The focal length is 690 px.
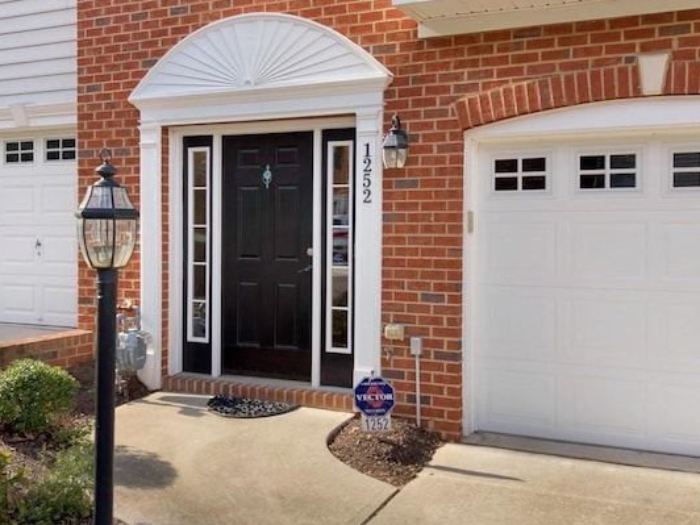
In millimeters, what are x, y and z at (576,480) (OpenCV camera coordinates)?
(1423, 1369, 4317)

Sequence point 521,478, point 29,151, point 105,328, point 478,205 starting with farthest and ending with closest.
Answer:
1. point 29,151
2. point 478,205
3. point 521,478
4. point 105,328

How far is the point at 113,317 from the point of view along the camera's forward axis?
301 centimetres

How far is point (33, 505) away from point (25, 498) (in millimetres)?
63

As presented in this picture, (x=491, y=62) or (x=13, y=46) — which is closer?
(x=491, y=62)

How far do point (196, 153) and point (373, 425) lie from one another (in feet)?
9.58

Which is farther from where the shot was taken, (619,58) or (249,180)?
(249,180)

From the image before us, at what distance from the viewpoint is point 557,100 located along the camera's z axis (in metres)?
4.73

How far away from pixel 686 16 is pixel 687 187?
3.66 feet

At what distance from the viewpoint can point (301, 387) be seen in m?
5.65

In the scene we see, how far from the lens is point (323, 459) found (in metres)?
4.50

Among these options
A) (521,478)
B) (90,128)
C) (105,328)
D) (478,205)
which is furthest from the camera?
(90,128)

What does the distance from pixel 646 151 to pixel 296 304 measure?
9.61 ft

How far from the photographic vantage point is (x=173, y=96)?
19.1 feet

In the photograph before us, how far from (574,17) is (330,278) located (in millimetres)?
2635

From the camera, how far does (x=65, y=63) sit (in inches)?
278

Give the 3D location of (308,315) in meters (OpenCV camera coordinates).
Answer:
(-0.34, 0.44, 5.71)

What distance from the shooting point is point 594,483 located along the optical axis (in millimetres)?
4281

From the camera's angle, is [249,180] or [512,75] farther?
[249,180]

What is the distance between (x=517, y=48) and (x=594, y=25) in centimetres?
52

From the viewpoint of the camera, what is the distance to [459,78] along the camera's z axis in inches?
196

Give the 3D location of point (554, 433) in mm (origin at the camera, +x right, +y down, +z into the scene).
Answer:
(1507, 1259, 5065)

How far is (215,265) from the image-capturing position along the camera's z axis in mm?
6017
